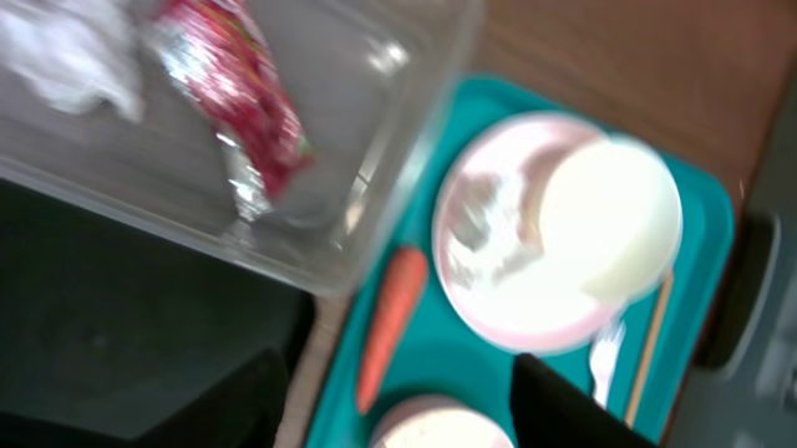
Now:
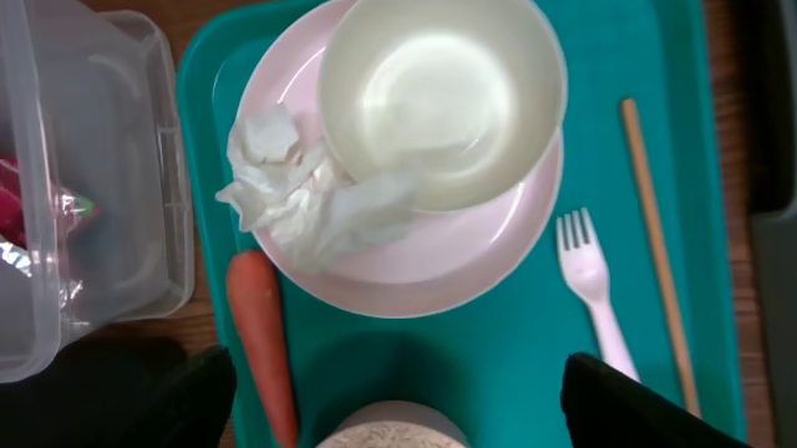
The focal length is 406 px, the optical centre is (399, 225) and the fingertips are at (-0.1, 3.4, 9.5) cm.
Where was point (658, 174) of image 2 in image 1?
[662, 323]
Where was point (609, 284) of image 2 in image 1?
[611, 375]
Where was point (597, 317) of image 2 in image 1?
[597, 388]
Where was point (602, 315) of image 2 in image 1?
[600, 388]
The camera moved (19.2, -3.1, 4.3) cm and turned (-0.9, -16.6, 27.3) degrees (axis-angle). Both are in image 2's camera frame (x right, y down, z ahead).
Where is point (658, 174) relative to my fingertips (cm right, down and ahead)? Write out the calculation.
Match in image 1: (662, 323)
Lens distortion: small
Without the rotation = (662, 323) rotated by (0.9, 16.6, -27.3) degrees = (892, 141)
Parallax in x = 892 - 658 = 234 px
Pixels from centre = 892 - 399 = 493 px
Depth = (focal length · move right - pixels from centre · move ahead) / parallax = (406 · 19.2 - 493 · 4.3) / 234 = (7795.2 - 2119.9) / 234 = 5675.3 / 234 = 24.3 cm
Right of the camera = (x - centre x) · depth / focal length = (658 - 399) · 24.3 / 406 = 15.5 cm
Down from the camera = (y - centre y) · depth / focal length = (174 - 225) · 24.3 / 406 = -3.1 cm
From the fingertips = (right, down, depth) - fingertips = (15.5, -3.1, 24.3) - (-0.1, 3.4, 9.5) = (15.6, -6.5, 14.8) cm
Between the fingers? no
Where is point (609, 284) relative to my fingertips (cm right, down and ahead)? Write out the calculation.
Match in image 1: (611, 375)
Lens distortion: small
Without the rotation = (611, 375) rotated by (0.9, 16.6, -27.3) degrees = (850, 231)
Parallax in x = 850 - 609 = 241 px
Pixels from centre = 850 - 399 = 451 px
Depth = (focal length · move right - pixels from centre · move ahead) / parallax = (406 · 19.2 - 451 · 4.3) / 241 = (7795.2 - 1939.3) / 241 = 5855.9 / 241 = 24.3 cm
Right of the camera = (x - centre x) · depth / focal length = (609 - 399) · 24.3 / 406 = 12.6 cm
Down from the camera = (y - centre y) · depth / focal length = (284 - 225) · 24.3 / 406 = 3.5 cm
From the fingertips = (right, down, depth) - fingertips = (12.6, 3.5, 24.3) - (-0.1, 3.4, 9.5) = (12.7, 0.1, 14.8) cm
Between the fingers? no
